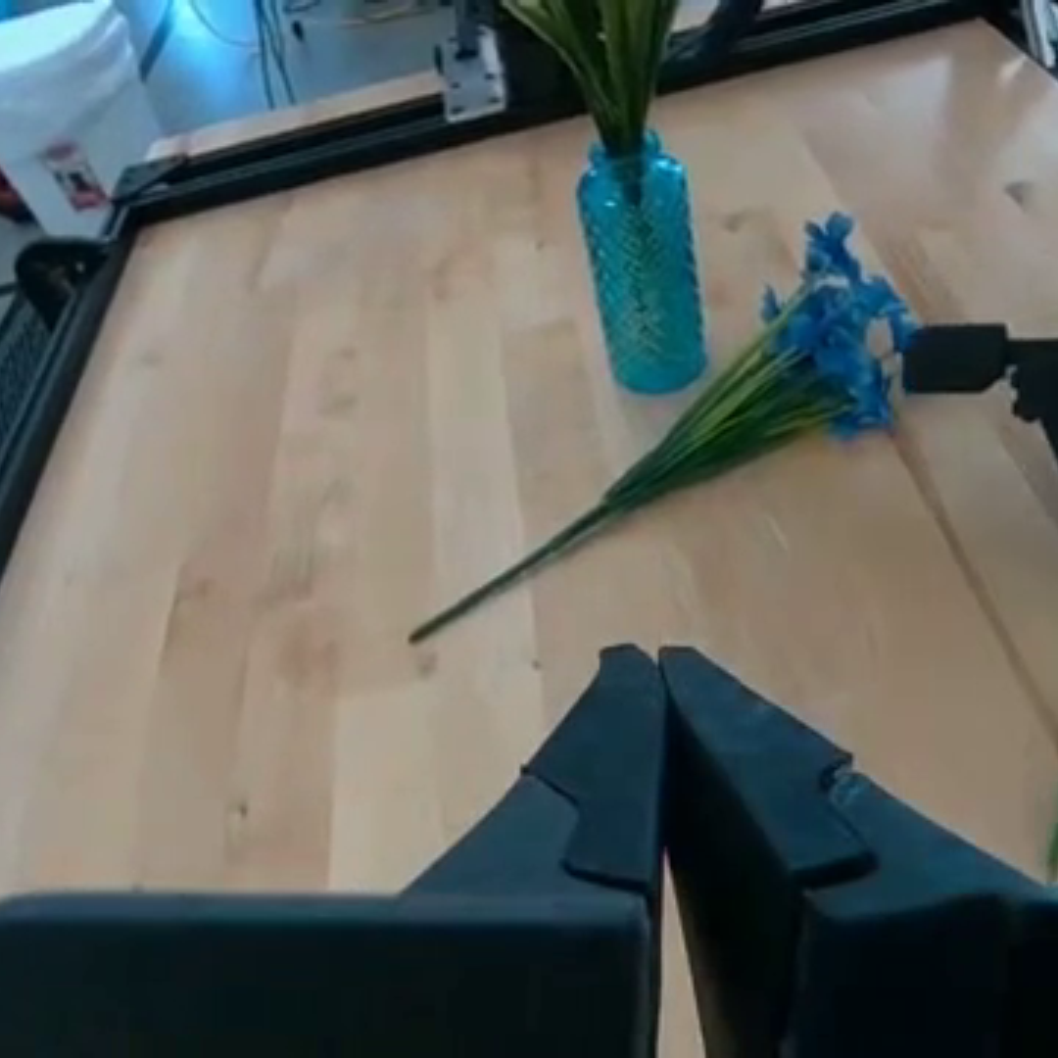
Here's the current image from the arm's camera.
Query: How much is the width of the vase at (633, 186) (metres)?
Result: 0.06 m
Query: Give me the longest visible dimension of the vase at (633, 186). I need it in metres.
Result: 0.13 m
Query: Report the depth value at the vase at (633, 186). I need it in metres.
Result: 0.46 m
